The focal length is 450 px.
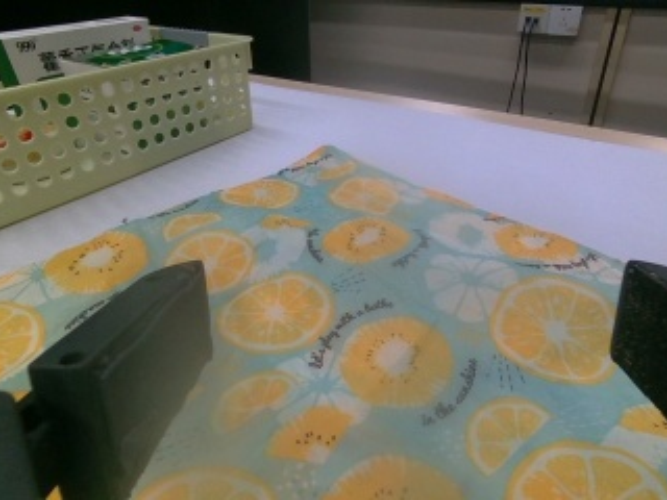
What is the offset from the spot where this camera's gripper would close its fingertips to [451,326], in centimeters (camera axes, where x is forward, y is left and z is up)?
(8.5, -3.4, -2.5)

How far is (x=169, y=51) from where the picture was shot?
0.39 meters

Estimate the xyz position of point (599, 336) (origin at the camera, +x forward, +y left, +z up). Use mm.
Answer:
(183, -113, -37)

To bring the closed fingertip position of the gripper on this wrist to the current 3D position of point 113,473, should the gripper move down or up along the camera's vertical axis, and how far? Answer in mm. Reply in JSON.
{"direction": "down", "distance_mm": 21}

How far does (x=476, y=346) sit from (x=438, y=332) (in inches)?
0.67

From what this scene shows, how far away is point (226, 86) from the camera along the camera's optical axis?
40.1 centimetres

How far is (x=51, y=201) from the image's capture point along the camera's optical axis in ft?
1.05

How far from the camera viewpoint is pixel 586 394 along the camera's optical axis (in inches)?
6.35

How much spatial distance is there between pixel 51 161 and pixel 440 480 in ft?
1.01

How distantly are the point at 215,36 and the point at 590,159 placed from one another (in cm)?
34.9

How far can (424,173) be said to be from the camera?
332 millimetres

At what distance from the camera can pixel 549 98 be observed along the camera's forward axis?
1366 millimetres

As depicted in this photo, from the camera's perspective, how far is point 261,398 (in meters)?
0.17

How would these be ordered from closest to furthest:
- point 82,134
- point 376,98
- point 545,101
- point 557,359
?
point 557,359 → point 82,134 → point 376,98 → point 545,101

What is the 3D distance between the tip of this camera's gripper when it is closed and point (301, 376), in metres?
0.09

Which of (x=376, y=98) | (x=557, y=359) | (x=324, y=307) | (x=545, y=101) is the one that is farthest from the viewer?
(x=545, y=101)

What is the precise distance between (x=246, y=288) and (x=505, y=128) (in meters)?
0.31

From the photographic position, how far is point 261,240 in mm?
265

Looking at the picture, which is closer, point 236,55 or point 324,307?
point 324,307

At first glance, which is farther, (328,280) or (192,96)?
(192,96)

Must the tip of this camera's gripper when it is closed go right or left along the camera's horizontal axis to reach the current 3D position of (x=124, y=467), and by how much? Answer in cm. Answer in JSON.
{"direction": "left", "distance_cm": 4.6}

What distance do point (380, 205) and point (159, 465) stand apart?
0.19 metres

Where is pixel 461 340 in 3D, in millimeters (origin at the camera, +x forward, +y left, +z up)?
(189, -55, -39)

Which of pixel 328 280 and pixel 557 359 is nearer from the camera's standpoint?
pixel 557 359

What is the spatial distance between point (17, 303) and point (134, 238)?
63mm

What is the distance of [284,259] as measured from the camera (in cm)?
24.8

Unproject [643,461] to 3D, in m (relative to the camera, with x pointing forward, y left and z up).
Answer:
(0.138, -0.100, -0.069)
